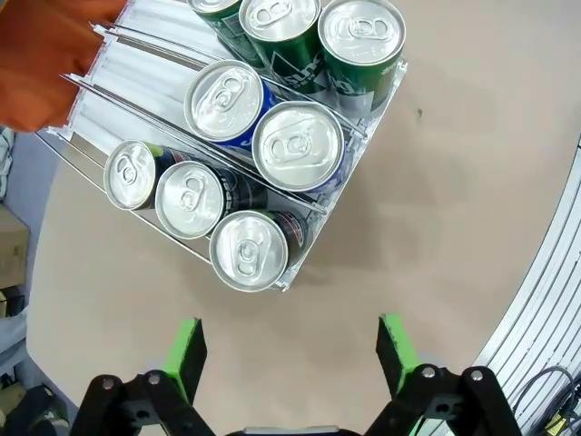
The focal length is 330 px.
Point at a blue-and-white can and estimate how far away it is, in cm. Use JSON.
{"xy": [300, 154], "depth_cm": 17.8}
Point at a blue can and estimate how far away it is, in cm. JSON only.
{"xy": [227, 100], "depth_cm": 18.3}
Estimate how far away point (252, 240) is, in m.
0.20
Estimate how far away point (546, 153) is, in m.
0.27
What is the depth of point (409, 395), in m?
0.09
